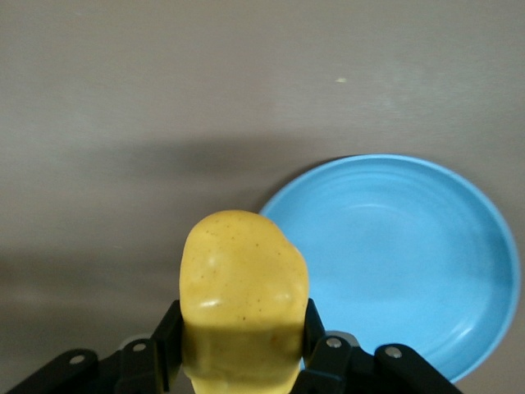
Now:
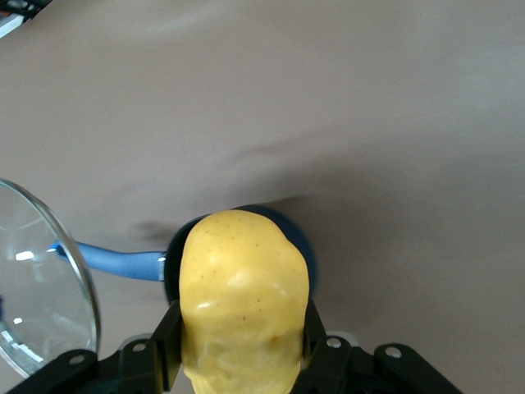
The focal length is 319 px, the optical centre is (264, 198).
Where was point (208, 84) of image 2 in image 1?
out of view
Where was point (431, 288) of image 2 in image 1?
[42, 327]
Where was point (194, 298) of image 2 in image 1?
moved
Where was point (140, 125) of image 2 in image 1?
out of view
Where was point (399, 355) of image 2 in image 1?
on the gripper
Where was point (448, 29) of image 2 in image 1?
[44, 52]
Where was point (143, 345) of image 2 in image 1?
on the gripper
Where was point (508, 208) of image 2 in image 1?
[102, 256]
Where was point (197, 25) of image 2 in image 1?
out of view
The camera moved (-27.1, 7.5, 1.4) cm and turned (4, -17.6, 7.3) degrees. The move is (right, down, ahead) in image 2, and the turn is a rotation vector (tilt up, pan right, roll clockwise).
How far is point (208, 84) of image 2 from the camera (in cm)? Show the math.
Match in image 1: out of view, so can't triangulate
Estimated depth: about 39.6 cm
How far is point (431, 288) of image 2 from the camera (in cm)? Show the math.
Match in image 1: (42, 327)
Lens distortion: small
Corrected for the turn = (42, 327) rotated by (-4, 17.6, -7.3) degrees = (177, 353)
Shift in x = 177 - 431 = -254 px
Pixels from centre = 177 - 264 = -87 px
Depth = (focal length * move right - pixels from centre * move ahead) / shift = (319 * (-27.1) - (-87) * 1.4) / (-254) = (-8644.9 - (-121.8)) / (-254) = -8523.1 / (-254) = 33.6 cm
